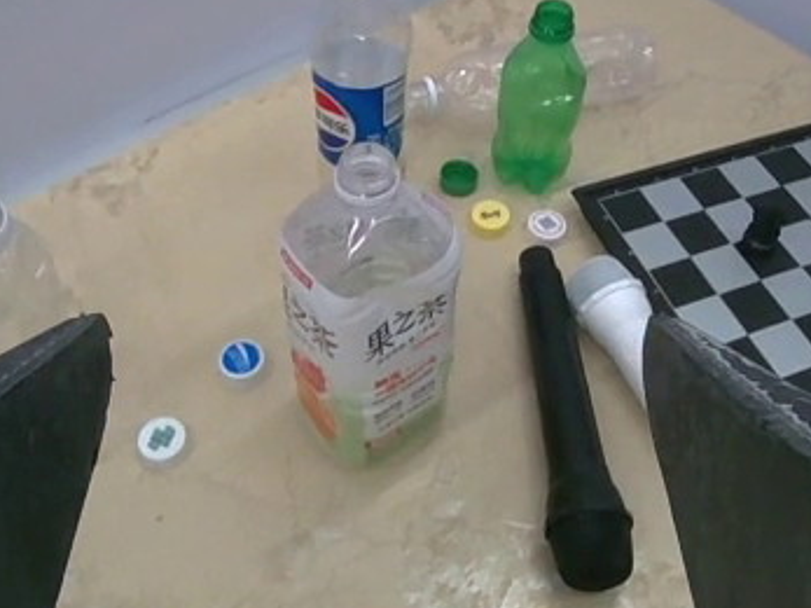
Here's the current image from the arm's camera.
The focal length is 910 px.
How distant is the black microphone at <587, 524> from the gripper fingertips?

38.6cm

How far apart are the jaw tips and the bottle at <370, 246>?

28.8cm

